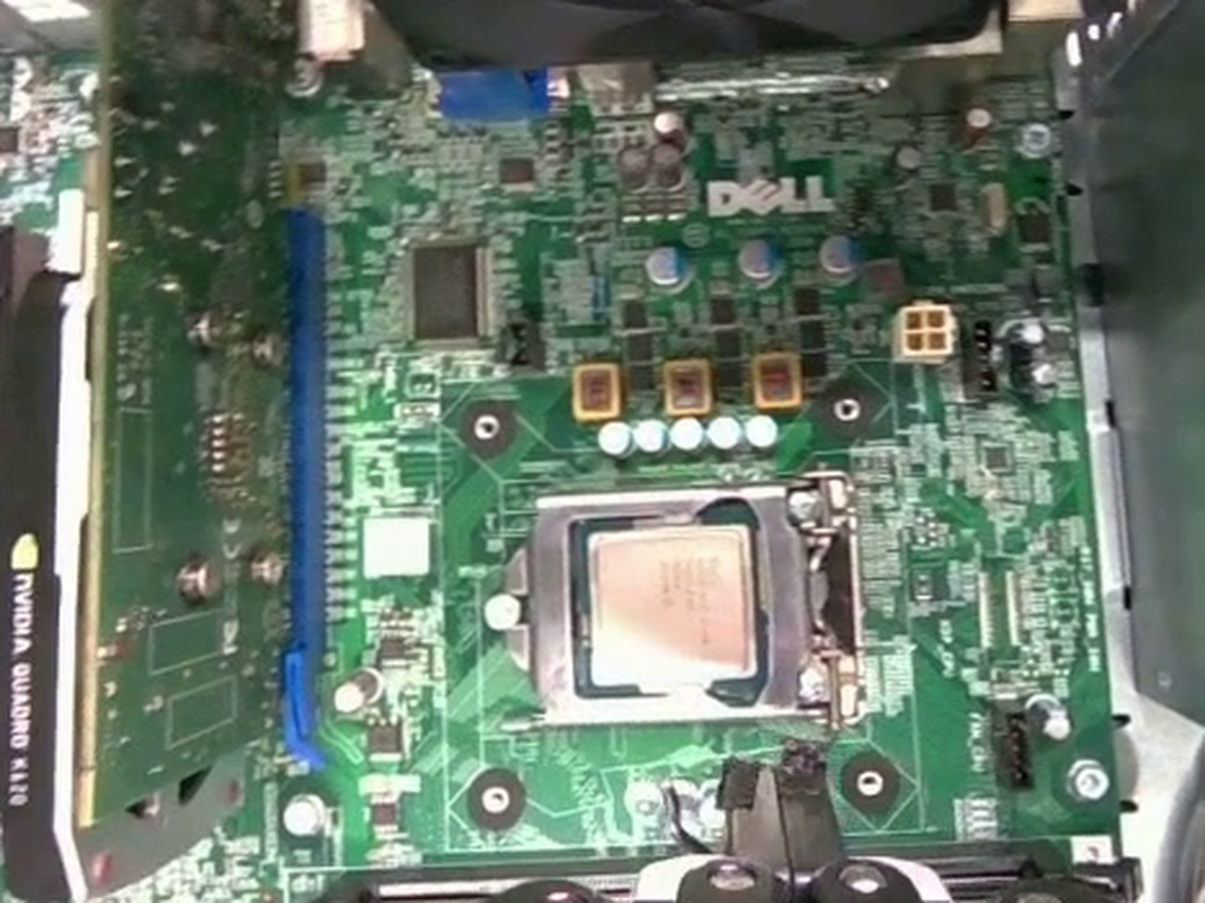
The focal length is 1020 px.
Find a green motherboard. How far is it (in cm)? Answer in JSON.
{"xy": [703, 470], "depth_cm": 21.1}
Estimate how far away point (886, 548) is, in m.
0.210
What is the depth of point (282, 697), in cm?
19.3
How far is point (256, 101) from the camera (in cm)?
19.6
